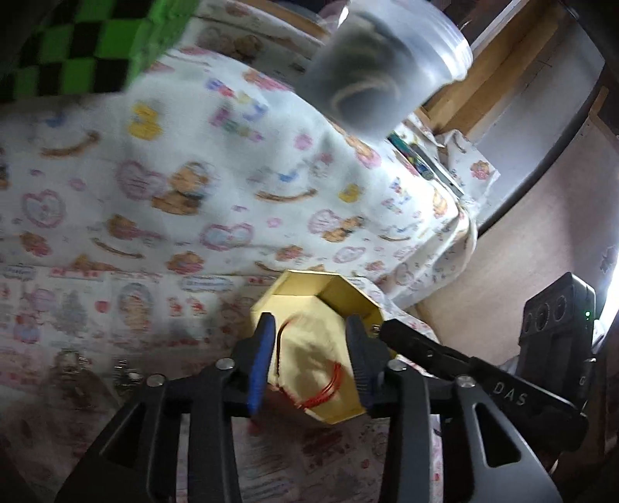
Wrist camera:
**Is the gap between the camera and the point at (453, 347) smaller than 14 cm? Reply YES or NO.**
NO.

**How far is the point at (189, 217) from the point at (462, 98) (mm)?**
424 mm.

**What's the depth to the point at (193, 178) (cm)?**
10.6 cm.

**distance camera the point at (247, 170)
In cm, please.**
11.6 cm.

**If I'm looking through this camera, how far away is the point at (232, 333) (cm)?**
16.8 cm.

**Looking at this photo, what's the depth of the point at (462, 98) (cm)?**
26.3 cm.

